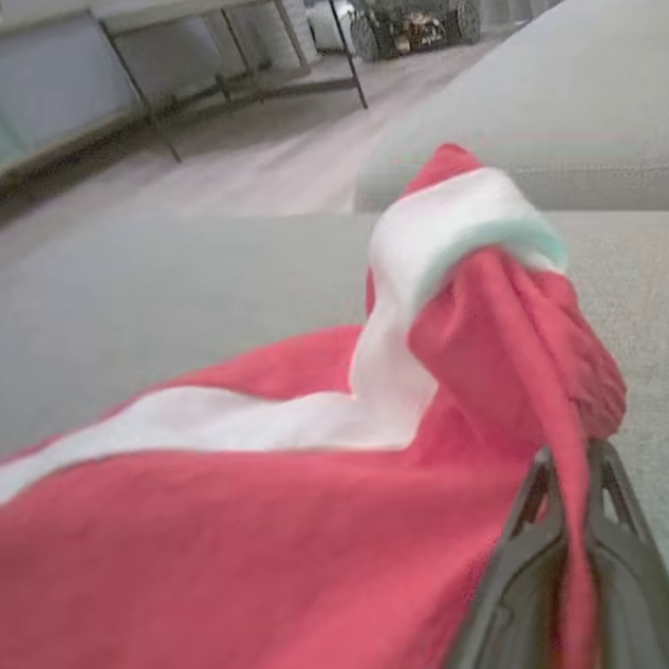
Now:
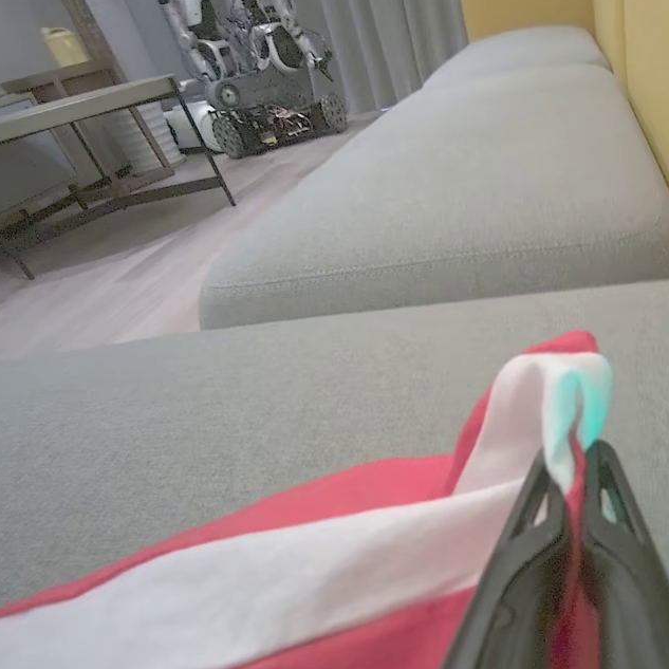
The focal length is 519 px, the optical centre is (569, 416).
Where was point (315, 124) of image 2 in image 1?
[448, 32]
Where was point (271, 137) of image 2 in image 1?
[405, 44]
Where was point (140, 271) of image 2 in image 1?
[277, 164]
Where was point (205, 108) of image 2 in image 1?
[346, 7]
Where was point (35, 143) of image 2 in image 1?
[190, 28]
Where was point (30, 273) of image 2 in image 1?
[177, 155]
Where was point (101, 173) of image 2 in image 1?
[246, 65]
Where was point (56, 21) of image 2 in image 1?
out of view
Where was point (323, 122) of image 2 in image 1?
[457, 31]
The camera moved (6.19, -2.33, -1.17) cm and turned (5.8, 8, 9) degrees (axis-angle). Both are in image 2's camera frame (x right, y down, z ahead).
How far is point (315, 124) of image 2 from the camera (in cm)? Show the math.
In image 1: (448, 32)
Lens distortion: too large to triangulate
Depth by eye ≈ 287.1 cm
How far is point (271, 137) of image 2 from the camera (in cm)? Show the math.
In image 1: (405, 44)
Lens distortion: too large to triangulate
Depth by eye ≈ 279.2 cm
